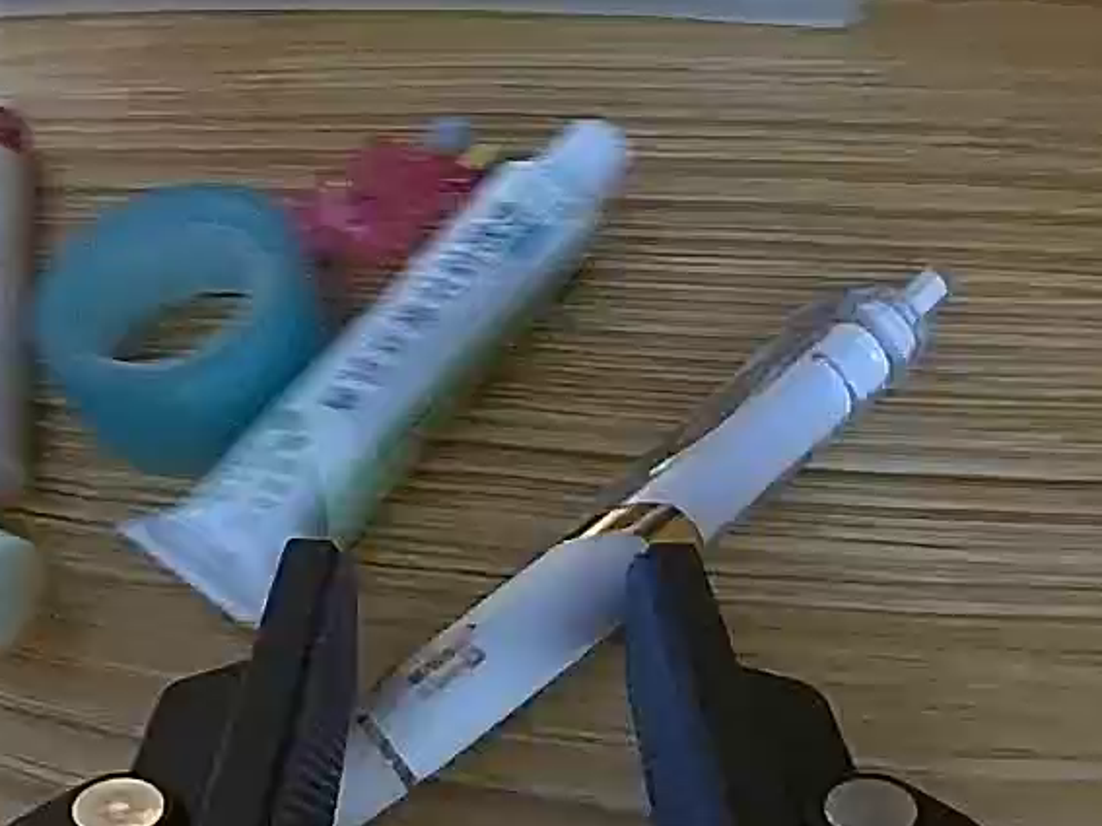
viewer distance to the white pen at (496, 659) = 4.8 in
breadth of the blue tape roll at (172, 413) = 1.5 in
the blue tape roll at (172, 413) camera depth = 5.9 in
